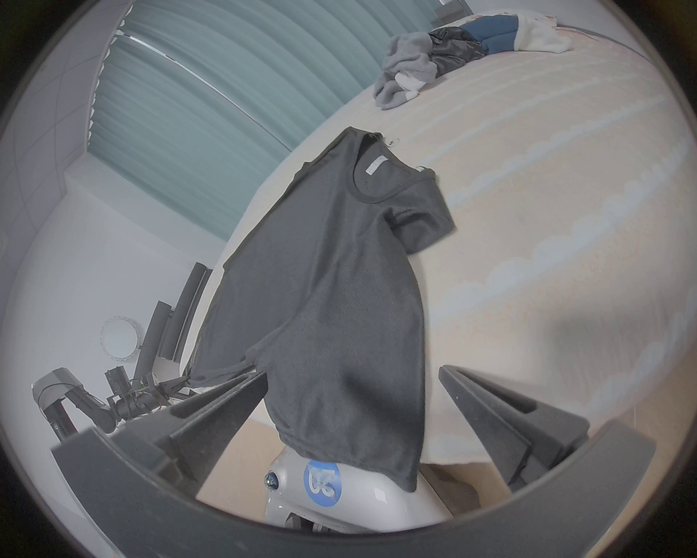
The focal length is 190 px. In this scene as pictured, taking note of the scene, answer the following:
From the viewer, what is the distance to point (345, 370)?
11.7 centimetres

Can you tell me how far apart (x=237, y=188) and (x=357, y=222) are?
7.224ft

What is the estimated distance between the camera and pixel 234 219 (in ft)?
7.09

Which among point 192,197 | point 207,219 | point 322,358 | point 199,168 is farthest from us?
point 207,219

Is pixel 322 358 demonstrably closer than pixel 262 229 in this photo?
Yes

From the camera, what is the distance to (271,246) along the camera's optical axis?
1.137ft

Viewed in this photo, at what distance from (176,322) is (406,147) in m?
2.46

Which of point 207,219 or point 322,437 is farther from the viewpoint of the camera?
point 207,219

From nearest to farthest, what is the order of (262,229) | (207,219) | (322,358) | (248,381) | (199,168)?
(248,381) → (322,358) → (262,229) → (199,168) → (207,219)

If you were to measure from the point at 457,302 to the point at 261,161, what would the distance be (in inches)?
79.39

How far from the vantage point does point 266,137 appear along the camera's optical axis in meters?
1.33

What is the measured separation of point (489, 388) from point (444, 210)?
119mm

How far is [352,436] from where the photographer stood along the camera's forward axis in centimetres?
9.1

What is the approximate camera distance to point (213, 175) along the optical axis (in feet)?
5.24

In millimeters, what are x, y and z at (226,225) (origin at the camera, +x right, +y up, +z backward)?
(-1647, 734, -2227)

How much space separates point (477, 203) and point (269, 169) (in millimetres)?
1990

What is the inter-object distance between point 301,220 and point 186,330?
2.24 meters

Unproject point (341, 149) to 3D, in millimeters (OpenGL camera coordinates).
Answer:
(-14, 262, -335)

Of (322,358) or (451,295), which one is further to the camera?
(322,358)

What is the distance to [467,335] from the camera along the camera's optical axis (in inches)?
3.43

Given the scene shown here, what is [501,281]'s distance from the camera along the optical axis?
8.5cm

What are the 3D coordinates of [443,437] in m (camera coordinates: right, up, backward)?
(0.049, -0.081, -0.071)

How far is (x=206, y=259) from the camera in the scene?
222.4 centimetres
